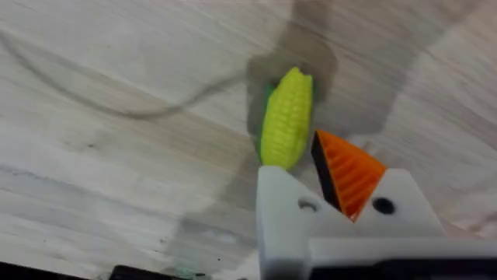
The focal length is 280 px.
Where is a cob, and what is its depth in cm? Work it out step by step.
Pixel: (286, 117)
Edges: (264, 114), (310, 121)
Size in pixels = sqrt((310 - 264)^2 + (121 - 114)^2) = 47 px
Physical size ≈ 3.2 cm
Distance from the camera = focal length * physical size / size in pixels = 280 * 3.2 / 47 = 19.1 cm
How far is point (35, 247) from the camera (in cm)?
31.7
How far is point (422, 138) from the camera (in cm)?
22.4
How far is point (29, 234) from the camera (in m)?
0.303
